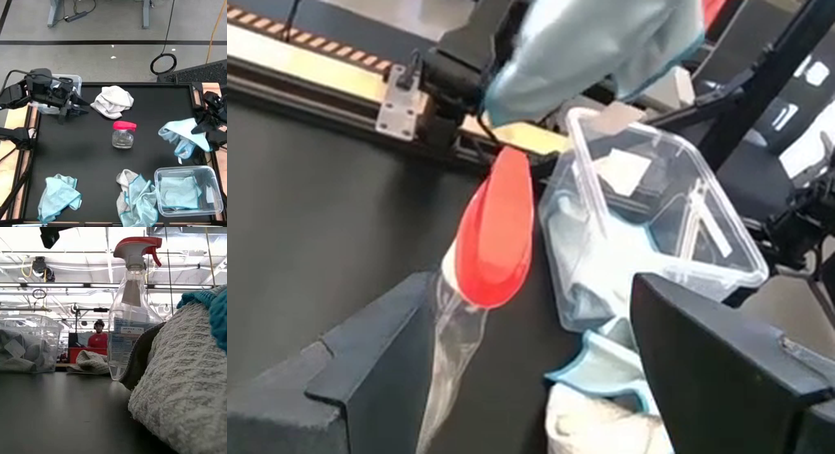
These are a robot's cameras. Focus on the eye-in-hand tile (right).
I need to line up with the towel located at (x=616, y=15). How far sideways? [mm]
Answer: Maybe 84 mm to the right.
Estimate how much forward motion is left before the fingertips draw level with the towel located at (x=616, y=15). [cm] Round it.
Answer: 32 cm.
